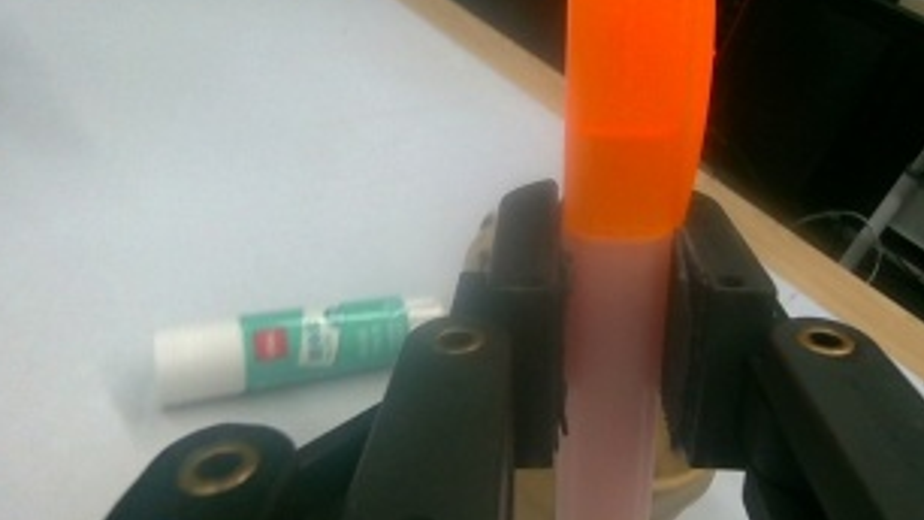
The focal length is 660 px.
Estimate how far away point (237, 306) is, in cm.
25.1
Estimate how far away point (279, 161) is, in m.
0.332
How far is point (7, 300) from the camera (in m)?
0.223
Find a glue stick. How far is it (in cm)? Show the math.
Location: (267, 349)
Edges: (294, 310), (305, 379)
Apparent size = √((305 − 294)² + (379 − 310)²) = 70 px
Real size ≈ 2.3 cm
Depth = focal length × real size ÷ apparent size = 660 × 2.3 ÷ 70 = 21.7 cm
